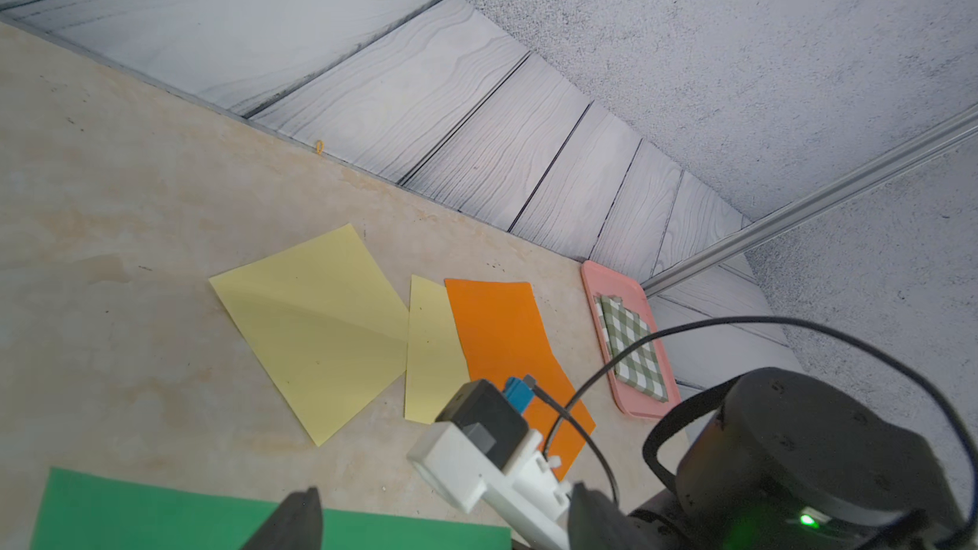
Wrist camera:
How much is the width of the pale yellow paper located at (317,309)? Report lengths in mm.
Looks like 181 mm.

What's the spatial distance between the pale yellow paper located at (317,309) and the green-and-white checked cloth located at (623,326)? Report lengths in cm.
60.9 cm

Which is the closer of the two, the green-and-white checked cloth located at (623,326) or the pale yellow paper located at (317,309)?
The pale yellow paper, by the look of it.

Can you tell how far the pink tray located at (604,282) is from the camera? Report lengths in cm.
Looks like 83.3 cm.

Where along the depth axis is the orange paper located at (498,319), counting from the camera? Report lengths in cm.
Looks like 61.0 cm.

